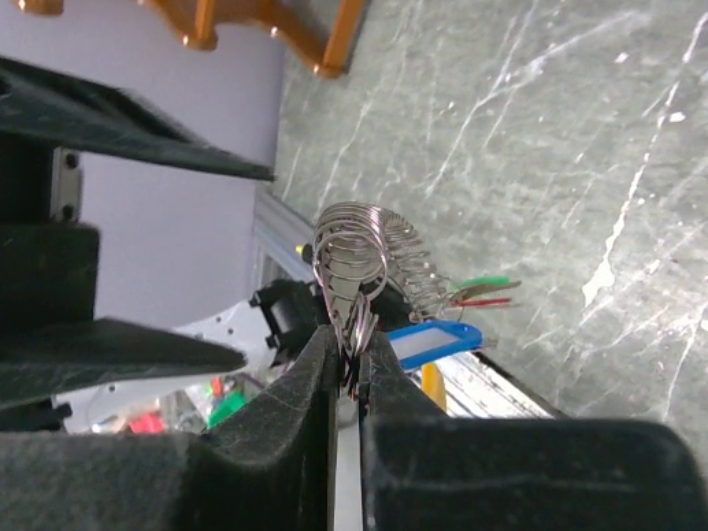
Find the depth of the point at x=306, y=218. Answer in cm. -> approx. 74.9 cm
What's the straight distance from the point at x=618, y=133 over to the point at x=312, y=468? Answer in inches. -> approx. 14.8 in
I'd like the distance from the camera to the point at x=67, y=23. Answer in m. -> approx. 0.608 m
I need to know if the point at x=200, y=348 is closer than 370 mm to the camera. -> yes
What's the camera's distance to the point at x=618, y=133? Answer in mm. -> approx. 384 mm
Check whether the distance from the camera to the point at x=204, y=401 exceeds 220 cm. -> no
